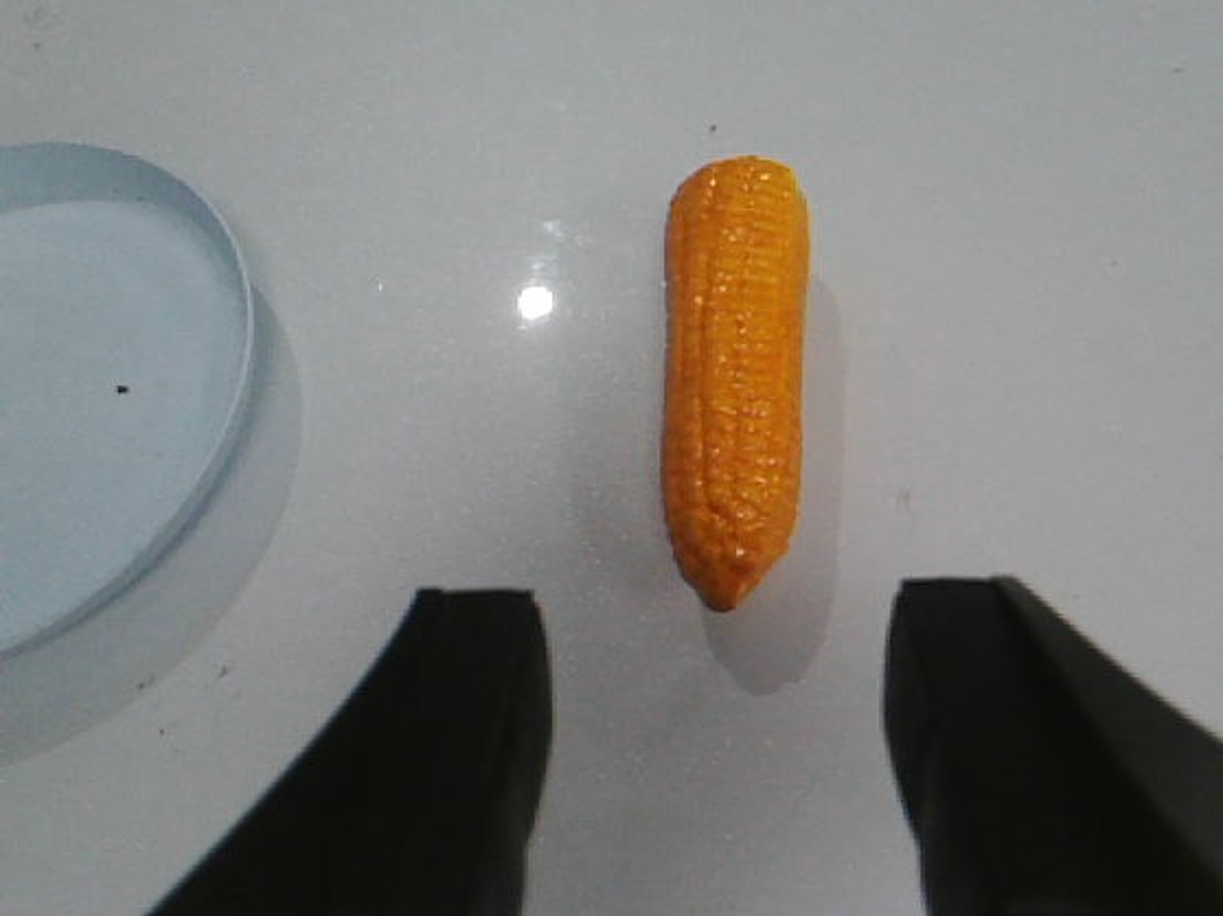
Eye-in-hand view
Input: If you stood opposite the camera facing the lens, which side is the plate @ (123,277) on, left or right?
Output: Right.
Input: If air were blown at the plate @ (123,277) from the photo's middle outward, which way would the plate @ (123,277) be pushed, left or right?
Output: Left.
